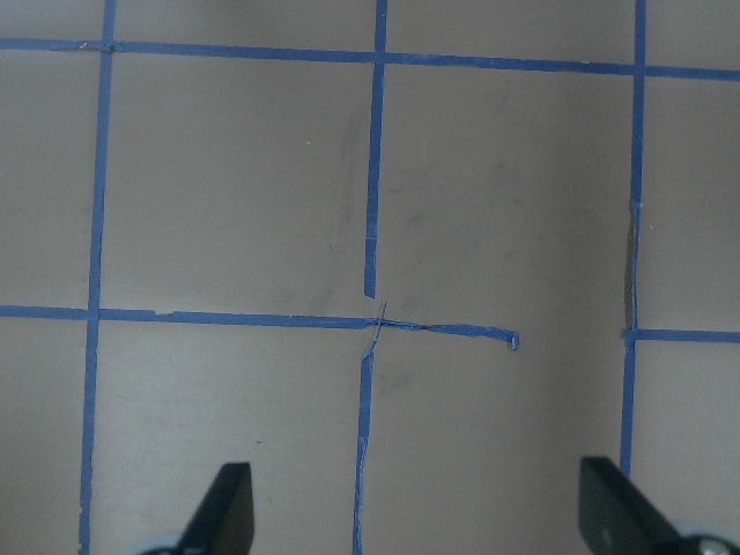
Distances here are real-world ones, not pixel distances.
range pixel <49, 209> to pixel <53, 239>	2.7 centimeters.
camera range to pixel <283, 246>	48.0 centimeters.
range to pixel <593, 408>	48.6 centimeters.
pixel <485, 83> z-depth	48.3 centimeters.
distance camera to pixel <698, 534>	48.7 centimeters.
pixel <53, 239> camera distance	47.6 centimeters.
